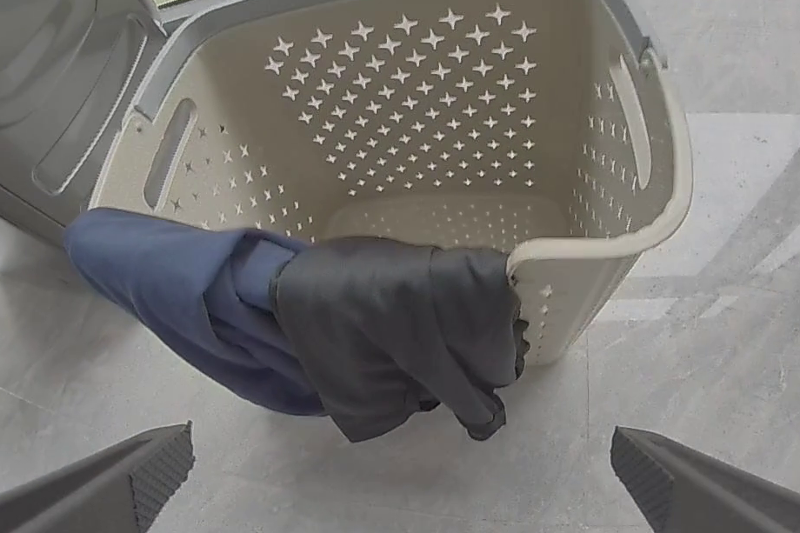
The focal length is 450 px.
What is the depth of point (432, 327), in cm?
23.4
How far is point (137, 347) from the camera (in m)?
0.644
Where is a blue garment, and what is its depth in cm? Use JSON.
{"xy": [200, 287], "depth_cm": 23.7}
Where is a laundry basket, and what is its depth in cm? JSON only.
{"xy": [467, 96], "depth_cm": 44.8}
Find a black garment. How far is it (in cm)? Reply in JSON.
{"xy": [391, 329], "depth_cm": 23.8}
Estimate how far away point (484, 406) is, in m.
0.315
